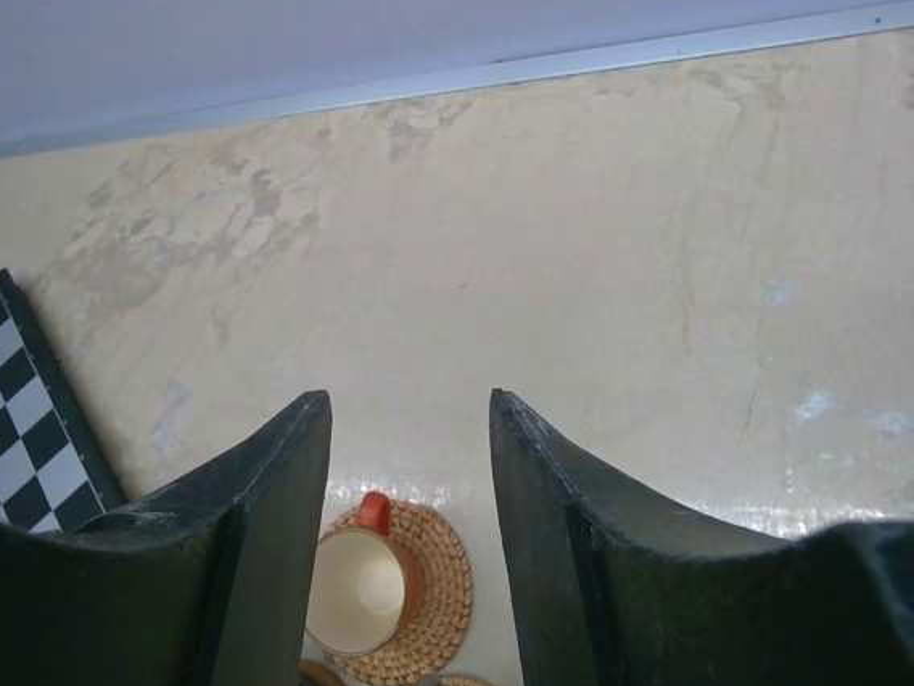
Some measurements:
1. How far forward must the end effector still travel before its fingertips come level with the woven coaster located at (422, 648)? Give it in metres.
0.010 metres
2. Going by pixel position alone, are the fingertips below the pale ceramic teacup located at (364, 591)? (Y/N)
N
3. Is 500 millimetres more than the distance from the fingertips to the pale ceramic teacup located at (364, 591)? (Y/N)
Y
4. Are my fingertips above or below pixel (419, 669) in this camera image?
above
